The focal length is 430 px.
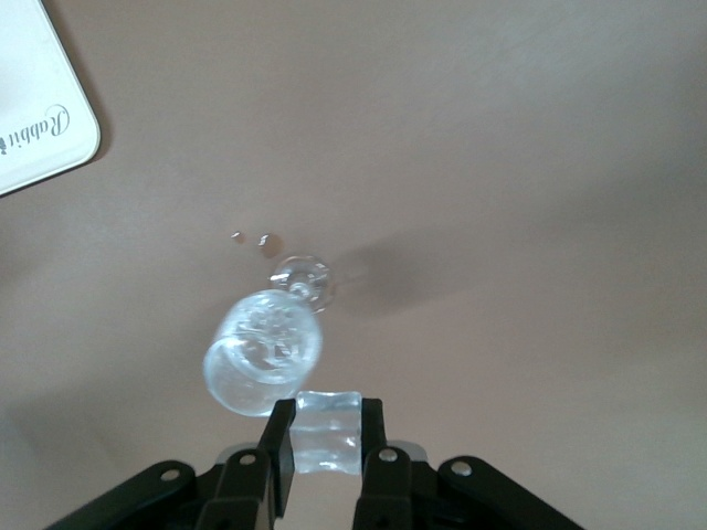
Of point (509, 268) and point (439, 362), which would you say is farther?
point (439, 362)

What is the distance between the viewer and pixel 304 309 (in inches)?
12.93

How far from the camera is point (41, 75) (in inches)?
16.78

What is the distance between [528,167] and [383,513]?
407 millimetres

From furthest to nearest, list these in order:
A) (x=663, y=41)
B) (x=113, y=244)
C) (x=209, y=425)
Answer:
(x=209, y=425) → (x=113, y=244) → (x=663, y=41)

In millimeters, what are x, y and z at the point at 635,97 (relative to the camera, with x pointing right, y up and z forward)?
(268, 162, 405)

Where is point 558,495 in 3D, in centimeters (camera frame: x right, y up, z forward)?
(25.1, -28.4, 52.6)

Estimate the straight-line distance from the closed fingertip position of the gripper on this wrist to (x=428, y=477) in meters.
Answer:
0.059

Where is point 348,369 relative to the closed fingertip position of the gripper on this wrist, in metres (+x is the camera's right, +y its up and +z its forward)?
(0.002, -0.059, 0.332)

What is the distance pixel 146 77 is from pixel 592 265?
19.56 inches

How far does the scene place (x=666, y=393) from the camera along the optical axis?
48.3cm

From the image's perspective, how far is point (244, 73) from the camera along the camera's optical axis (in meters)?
0.417

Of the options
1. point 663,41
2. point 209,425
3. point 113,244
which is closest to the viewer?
point 663,41

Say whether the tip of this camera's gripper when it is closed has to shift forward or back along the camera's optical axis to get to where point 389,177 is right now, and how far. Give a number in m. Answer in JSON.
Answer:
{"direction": "forward", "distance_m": 0.272}

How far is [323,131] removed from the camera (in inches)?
16.83

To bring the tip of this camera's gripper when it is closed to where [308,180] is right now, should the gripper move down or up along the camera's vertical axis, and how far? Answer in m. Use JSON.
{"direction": "up", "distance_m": 0.149}

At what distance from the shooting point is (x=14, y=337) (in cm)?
50.7

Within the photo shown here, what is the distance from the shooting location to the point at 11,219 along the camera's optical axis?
0.469m

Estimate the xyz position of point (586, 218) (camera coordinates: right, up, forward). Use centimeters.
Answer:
(23.6, 5.0, 43.7)

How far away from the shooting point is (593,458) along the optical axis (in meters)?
0.509

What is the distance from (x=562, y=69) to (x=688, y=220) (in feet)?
0.666

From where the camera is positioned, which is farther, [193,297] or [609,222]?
[193,297]

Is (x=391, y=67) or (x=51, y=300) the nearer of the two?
(x=391, y=67)

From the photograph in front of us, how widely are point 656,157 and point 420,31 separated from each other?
26.3cm

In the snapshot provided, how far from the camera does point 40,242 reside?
0.473 meters

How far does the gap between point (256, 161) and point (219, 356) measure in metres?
0.216
